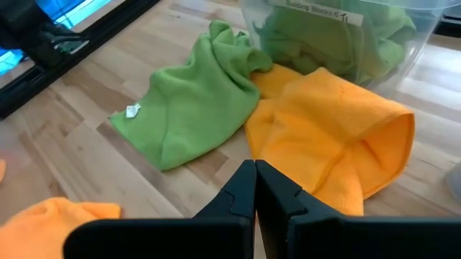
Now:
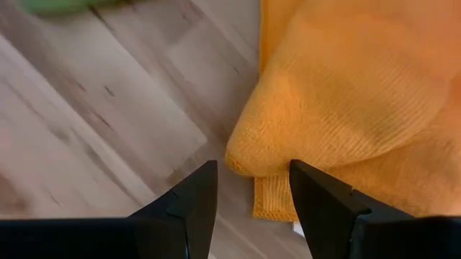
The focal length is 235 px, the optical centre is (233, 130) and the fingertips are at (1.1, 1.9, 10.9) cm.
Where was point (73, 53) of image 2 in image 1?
[176, 185]
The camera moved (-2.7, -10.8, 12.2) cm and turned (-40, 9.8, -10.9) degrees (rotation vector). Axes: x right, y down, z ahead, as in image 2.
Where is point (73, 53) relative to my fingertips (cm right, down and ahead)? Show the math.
In image 1: (176, 185)
Lens distortion: small
With the camera's turn undone = (176, 185) rotated by (40, -9.8, 10.9) degrees = (127, -10)
Shift in y = -10 - 53 = -63 px
Pixels from centre = -10 - 130 = -140 px
Depth = (focal length · move down - pixels from centre · move ahead) / shift = (235 · (-10.8) - (-140) · 12.2) / (-63) = (-2538 - (-1708)) / (-63) = -830 / (-63) = 13.2 cm
Right of the camera = (x - centre x) · depth / focal length = (73 - 233) · 13.2 / 235 = -9.0 cm
Down from the camera = (y - centre y) · depth / focal length = (53 - 130) · 13.2 / 235 = -4.3 cm
From the fingertips = (right, down, depth) - fingertips = (-9.0, -4.3, 13.2) - (1.1, 1.9, 10.9) = (-10.1, -6.2, 2.3) cm
Between the fingers? no
